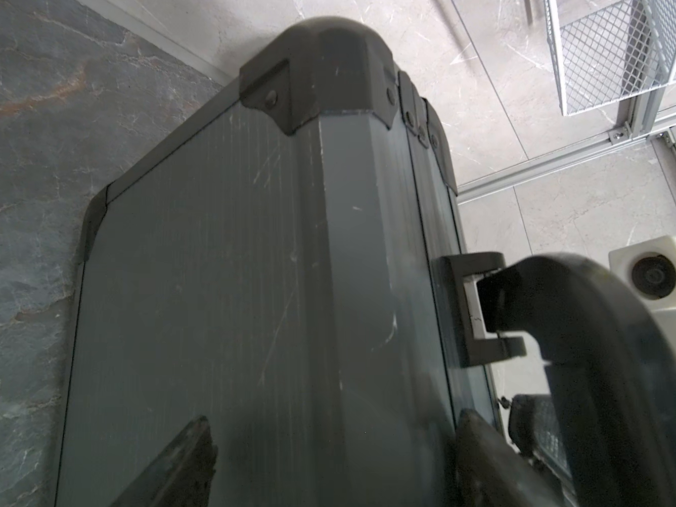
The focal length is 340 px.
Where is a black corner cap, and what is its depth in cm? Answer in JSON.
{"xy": [325, 66], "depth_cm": 10.9}
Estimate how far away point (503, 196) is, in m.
0.80
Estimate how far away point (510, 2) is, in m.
0.36
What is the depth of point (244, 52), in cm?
37.0
